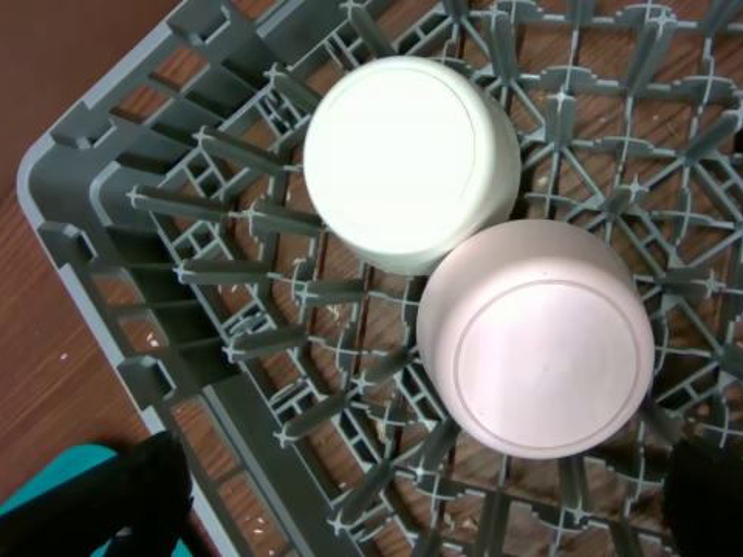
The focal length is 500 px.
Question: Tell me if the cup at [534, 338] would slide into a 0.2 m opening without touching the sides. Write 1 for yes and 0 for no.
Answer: 1

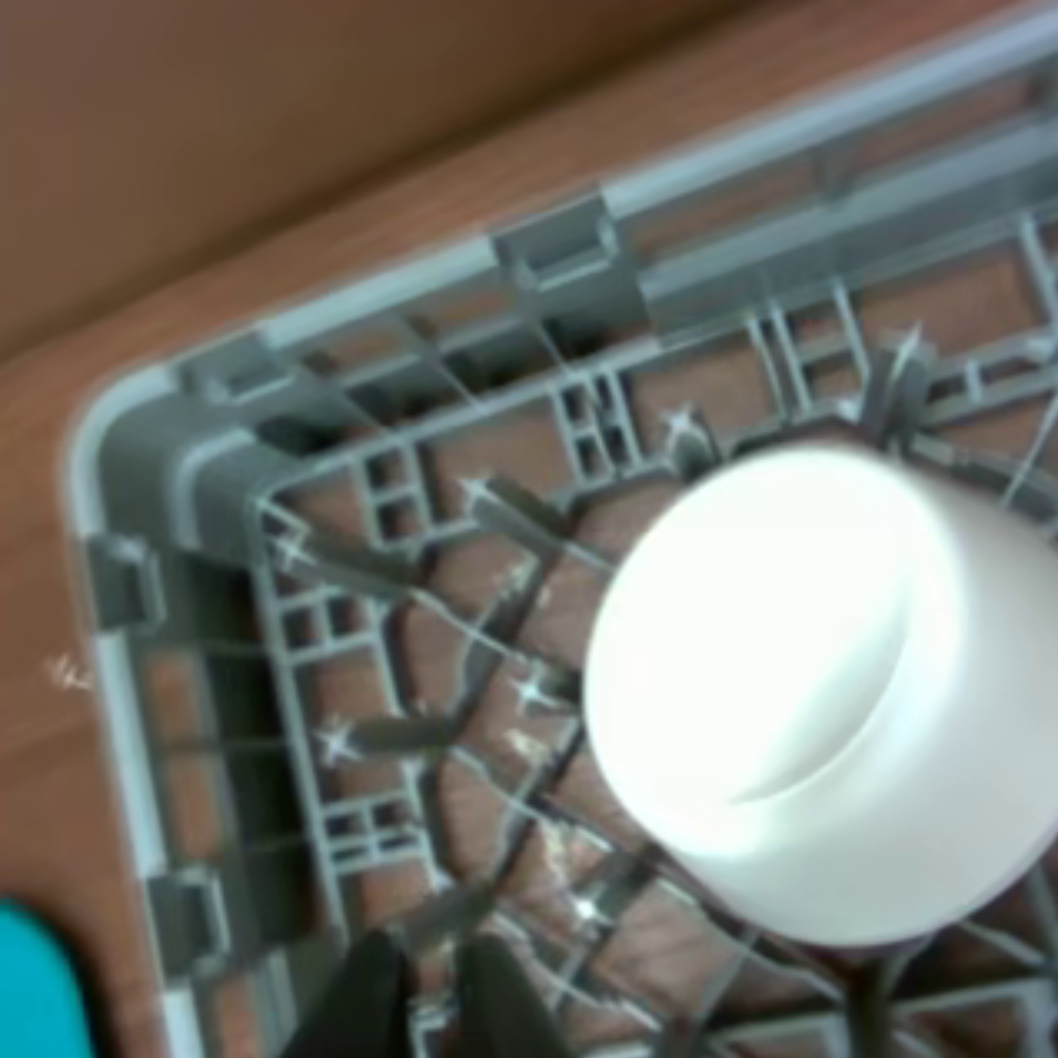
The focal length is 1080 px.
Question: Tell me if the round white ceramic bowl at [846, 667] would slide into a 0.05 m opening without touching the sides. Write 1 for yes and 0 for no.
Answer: 0

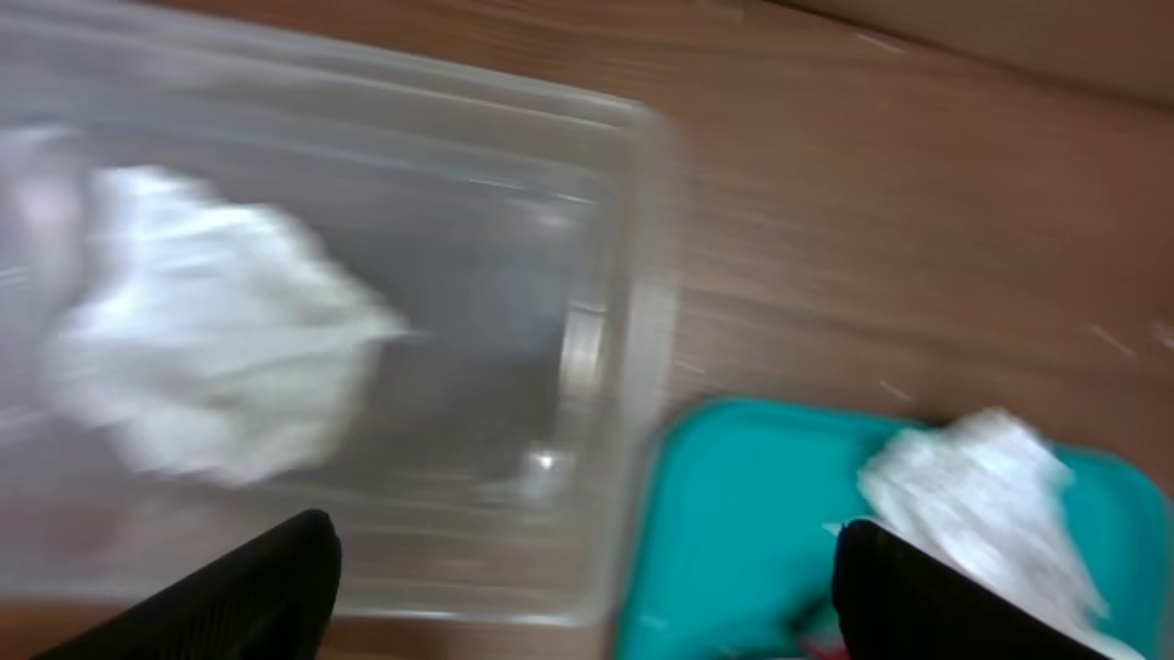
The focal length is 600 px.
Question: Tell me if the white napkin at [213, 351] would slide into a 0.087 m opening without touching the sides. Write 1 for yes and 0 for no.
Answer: 0

